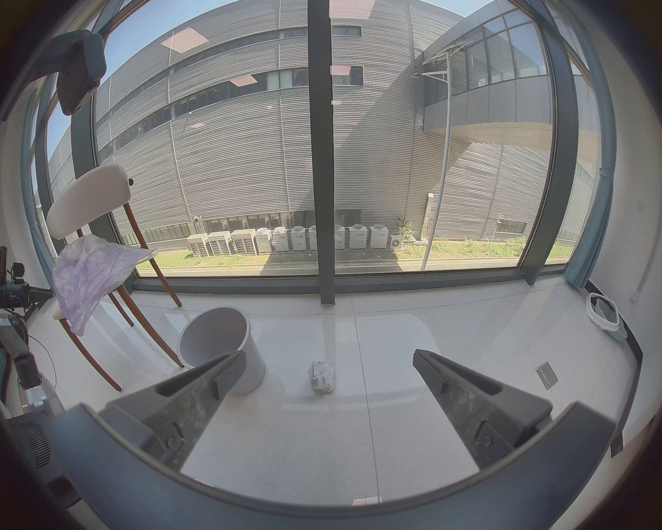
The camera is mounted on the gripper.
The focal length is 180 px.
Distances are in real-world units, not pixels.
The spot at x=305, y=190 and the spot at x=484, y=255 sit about 42.7 inches from each other.
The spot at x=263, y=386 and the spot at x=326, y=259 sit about 20.1 inches from each other.
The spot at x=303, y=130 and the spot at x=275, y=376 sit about 35.8 inches from each other.
